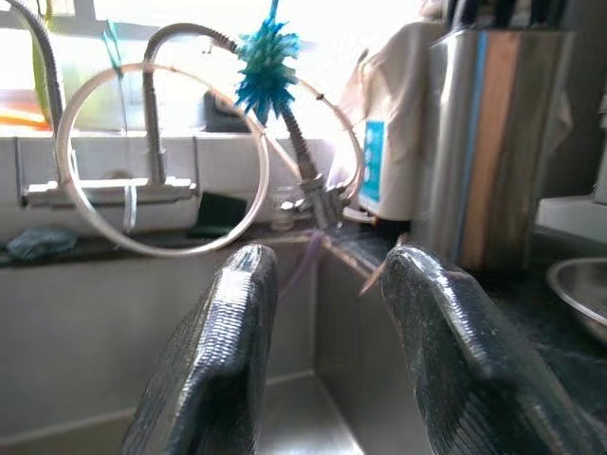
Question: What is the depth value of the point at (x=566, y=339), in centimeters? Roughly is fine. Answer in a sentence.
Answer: The camera is separated from the point at (x=566, y=339) by 28 centimeters.

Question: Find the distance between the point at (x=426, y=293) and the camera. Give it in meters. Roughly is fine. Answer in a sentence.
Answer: From the lens, the point at (x=426, y=293) is about 0.07 meters away.

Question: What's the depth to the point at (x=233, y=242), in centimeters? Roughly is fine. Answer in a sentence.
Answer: The estimated depth of the point at (x=233, y=242) from the camera is 49 centimeters.

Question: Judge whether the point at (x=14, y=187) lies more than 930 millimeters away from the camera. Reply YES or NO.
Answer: NO.

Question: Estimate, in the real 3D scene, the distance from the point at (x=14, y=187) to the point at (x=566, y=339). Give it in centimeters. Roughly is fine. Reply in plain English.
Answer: Straight-line distance, the point at (x=14, y=187) to the point at (x=566, y=339): 57 centimeters.

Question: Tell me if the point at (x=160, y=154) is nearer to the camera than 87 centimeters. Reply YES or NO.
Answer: YES.

